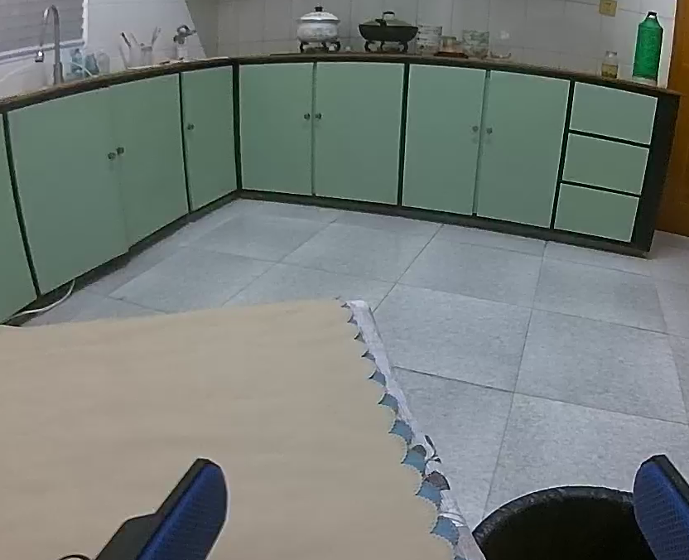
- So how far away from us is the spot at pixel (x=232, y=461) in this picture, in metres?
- I'd say 0.385 m.
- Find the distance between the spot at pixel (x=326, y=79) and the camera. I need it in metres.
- That's 2.234 m.
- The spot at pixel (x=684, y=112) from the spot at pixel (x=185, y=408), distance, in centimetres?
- approx 259.0 cm
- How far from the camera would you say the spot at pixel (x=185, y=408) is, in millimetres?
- 443 mm from the camera.
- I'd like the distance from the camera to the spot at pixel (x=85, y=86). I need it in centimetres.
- The camera is 160.6 cm from the spot at pixel (x=85, y=86).
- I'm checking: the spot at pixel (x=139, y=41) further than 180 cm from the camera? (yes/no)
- yes
